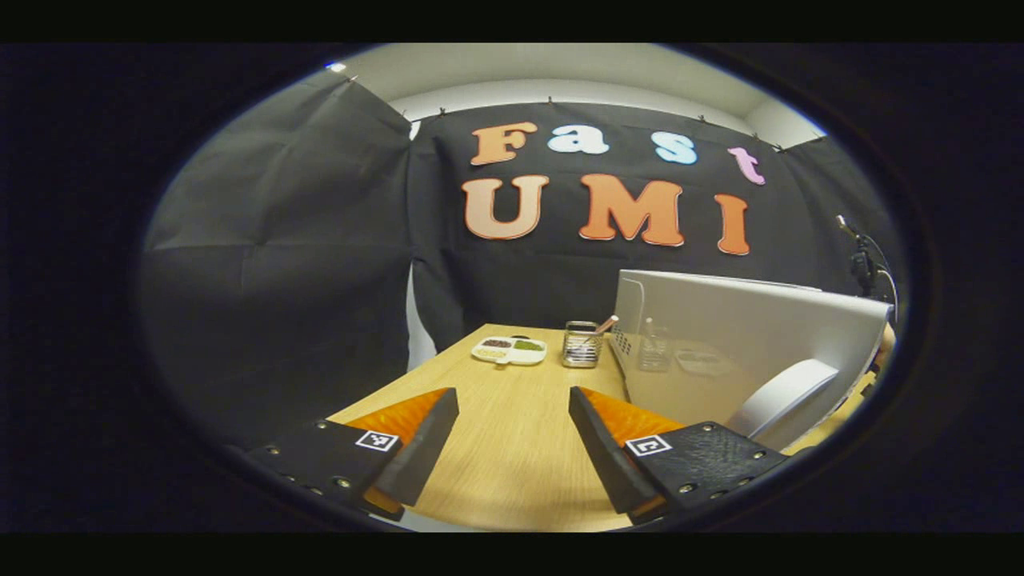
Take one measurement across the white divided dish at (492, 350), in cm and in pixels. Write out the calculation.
Physical size: about 18.1 cm
Edges: (472, 349), (546, 352)
Apparent size = sqrt((546 - 472)^2 + (352 - 349)^2) = 74 px
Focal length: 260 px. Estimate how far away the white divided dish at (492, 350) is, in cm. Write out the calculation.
Distance from the camera = focal length * physical size / apparent size = 260 * 18.1 / 74 = 63.6 cm
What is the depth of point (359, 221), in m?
0.73
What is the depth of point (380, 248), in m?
0.83
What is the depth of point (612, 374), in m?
0.51
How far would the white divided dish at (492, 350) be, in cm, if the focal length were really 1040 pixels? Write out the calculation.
Distance from the camera = focal length * physical size / apparent size = 1040 * 18.1 / 74 = 254.4 cm
